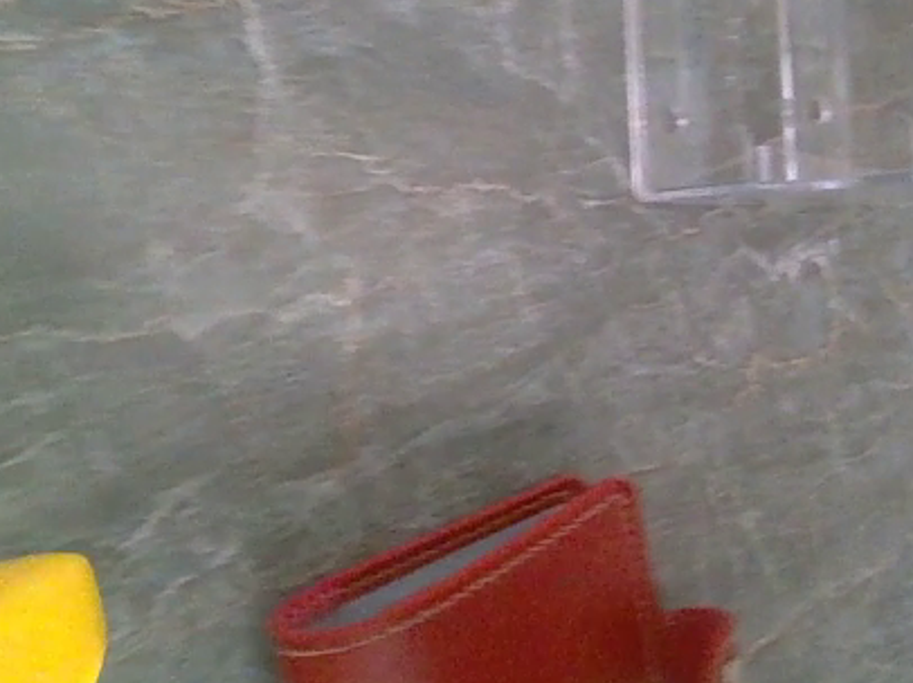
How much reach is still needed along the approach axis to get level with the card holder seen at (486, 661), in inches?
~1.6 inches
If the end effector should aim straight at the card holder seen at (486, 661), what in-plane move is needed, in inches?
Left by 0.3 inches and down by 2.5 inches
